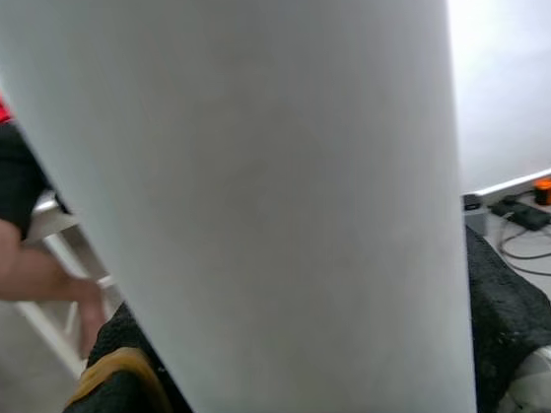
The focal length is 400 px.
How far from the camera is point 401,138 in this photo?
47 mm

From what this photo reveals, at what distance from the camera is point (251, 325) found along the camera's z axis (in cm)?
5.2

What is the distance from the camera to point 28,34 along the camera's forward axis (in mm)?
64

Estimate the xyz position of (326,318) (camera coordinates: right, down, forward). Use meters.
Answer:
(0.007, 0.014, 0.051)

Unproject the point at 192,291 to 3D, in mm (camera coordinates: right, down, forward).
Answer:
(-11, 11, 52)

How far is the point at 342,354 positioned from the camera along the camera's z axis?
53 millimetres

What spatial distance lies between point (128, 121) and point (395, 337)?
0.043 metres

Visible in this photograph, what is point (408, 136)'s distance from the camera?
0.156 feet

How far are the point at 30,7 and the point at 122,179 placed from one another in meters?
0.035

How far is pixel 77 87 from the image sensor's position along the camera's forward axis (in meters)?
0.061

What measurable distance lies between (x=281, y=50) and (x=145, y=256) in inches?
1.28

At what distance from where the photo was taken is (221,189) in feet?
0.148

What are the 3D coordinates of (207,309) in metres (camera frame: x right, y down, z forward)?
(-0.009, 0.013, 0.053)

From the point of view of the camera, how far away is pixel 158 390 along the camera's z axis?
0.218 ft

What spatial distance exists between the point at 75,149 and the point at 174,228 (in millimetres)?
17

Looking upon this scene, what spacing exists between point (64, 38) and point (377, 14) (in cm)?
4.9

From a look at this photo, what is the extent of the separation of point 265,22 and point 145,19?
12mm

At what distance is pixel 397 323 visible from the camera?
0.053m
